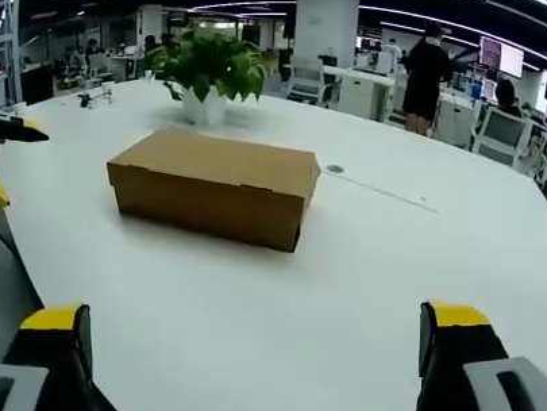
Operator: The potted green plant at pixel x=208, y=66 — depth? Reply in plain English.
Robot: It's 71.6 cm away.
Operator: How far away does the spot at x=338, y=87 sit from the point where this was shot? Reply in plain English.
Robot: Looks like 326.1 cm.
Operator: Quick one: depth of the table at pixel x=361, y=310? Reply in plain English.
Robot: It's 30.9 cm away.
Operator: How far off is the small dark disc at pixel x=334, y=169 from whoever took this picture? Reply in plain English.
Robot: 63.7 cm from the camera.
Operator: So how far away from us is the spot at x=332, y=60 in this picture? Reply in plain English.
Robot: The depth is 489.4 cm.
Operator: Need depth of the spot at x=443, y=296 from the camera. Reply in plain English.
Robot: That's 32.4 cm.
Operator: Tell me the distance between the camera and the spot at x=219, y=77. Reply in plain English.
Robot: Somewhere near 73.4 cm.
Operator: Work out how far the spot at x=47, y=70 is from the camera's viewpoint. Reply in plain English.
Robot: The depth is 188.5 cm.
